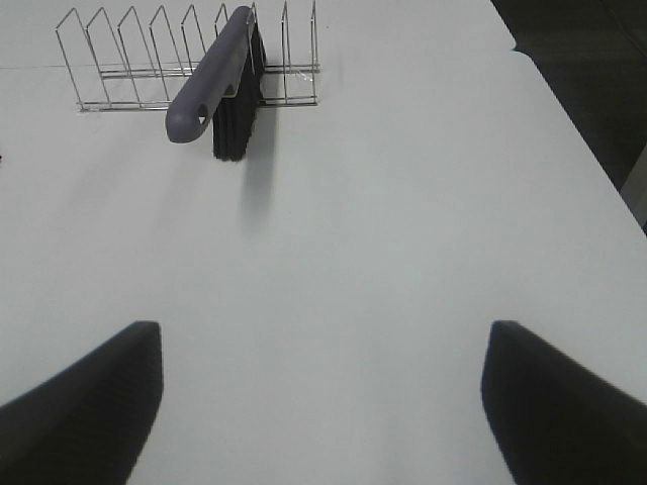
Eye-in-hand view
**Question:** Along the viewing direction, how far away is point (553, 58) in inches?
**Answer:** 83.7

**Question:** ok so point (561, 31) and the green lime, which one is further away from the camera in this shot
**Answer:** Not in the image.

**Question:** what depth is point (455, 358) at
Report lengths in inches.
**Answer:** 15.2

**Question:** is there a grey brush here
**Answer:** Yes.

